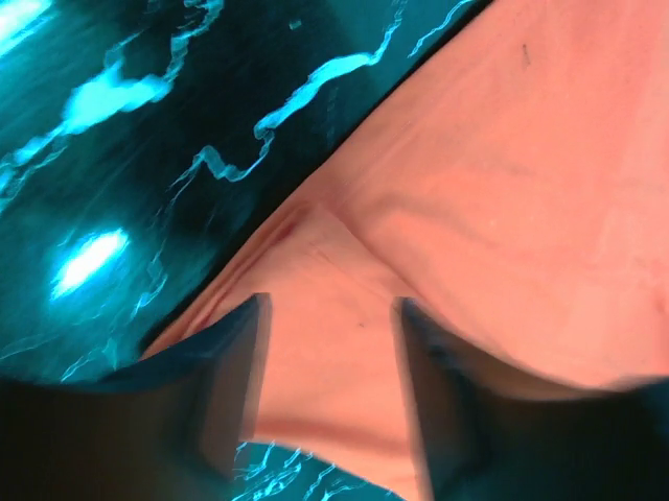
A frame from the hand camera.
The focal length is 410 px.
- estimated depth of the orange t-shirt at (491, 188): 7.7 inches
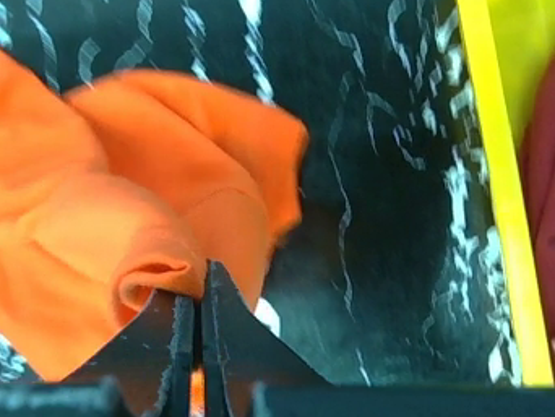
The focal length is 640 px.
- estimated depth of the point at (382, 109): 14.2 inches
